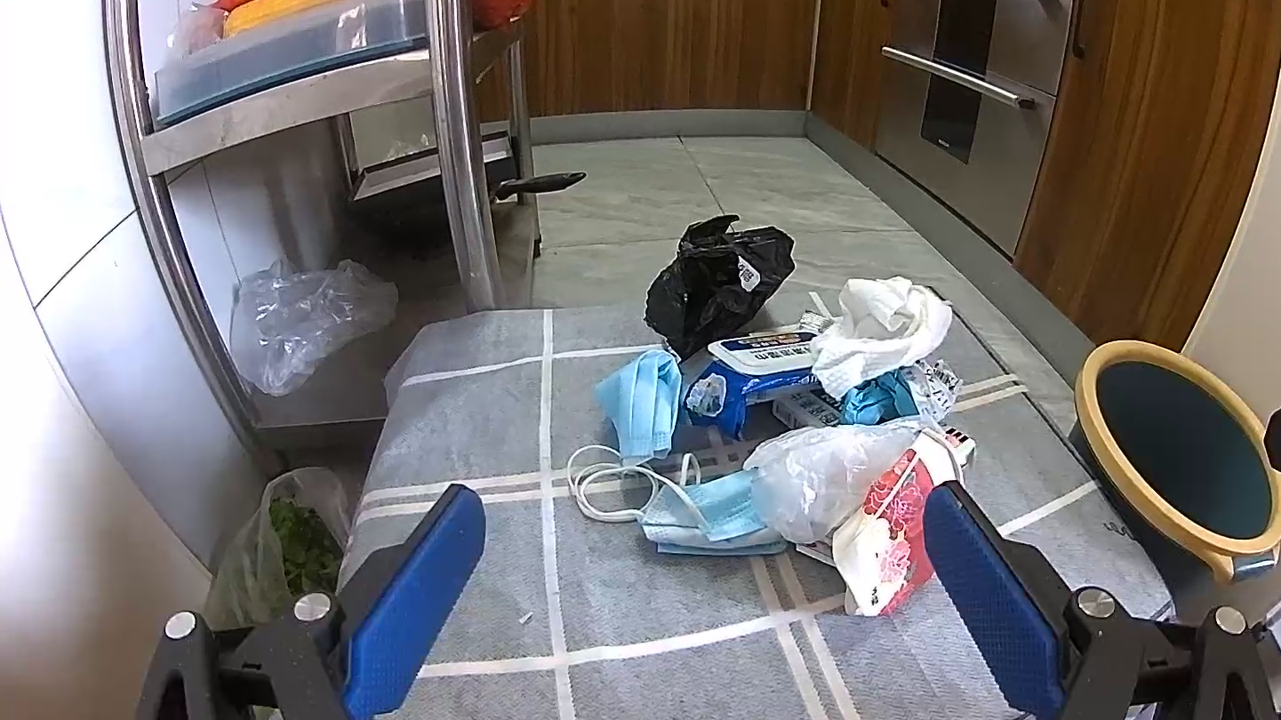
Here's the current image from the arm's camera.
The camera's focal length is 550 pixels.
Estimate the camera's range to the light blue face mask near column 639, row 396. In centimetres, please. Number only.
32.9
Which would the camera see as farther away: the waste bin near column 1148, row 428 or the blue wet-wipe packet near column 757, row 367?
waste bin
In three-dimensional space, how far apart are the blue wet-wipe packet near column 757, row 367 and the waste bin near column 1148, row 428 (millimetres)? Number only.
454
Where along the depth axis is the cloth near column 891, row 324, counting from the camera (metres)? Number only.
0.321
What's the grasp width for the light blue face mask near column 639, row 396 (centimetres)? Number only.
4.7
